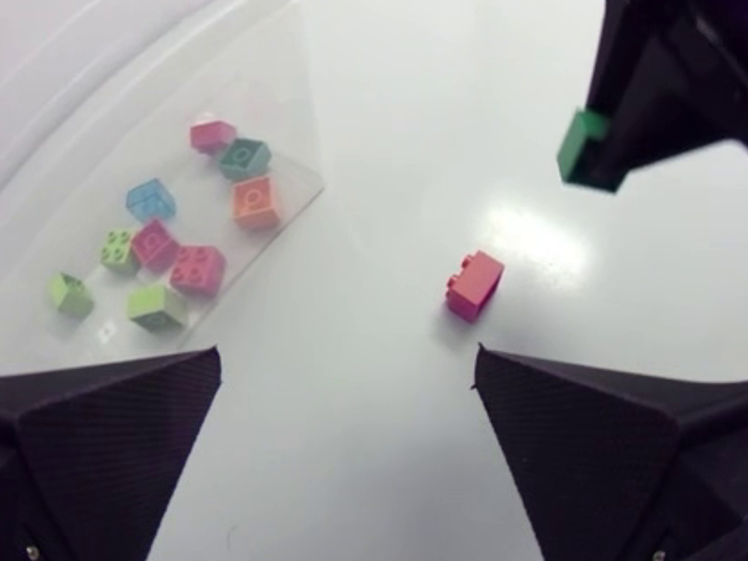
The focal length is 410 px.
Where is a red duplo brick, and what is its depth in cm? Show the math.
Pixel: (473, 284)
Edge pixels: (453, 313), (490, 255)
Span in pixels = √((490 − 453)² + (313 − 255)²) = 69 px
True span ≈ 4.1 cm
Distance from the camera = focal length × true span / span in pixels = 410 × 4.1 / 69 = 24.4 cm
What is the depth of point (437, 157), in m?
0.311
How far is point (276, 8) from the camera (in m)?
0.156
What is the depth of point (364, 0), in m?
0.456
